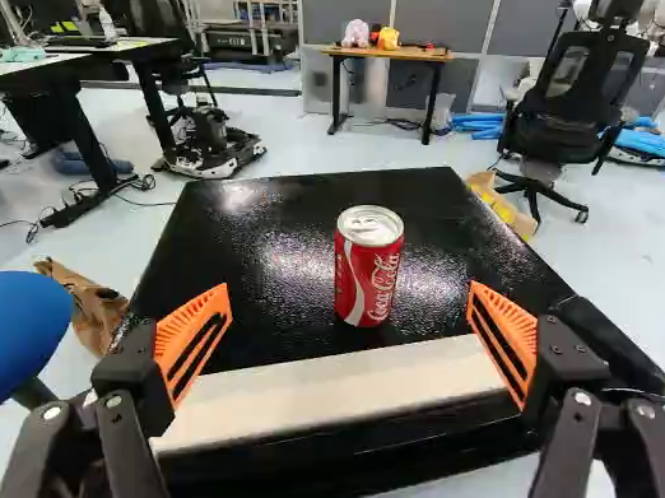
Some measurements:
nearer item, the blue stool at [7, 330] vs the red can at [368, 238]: The red can
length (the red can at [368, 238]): 11.1 cm
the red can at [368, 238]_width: 5.1 cm
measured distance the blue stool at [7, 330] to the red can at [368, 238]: 64.7 cm
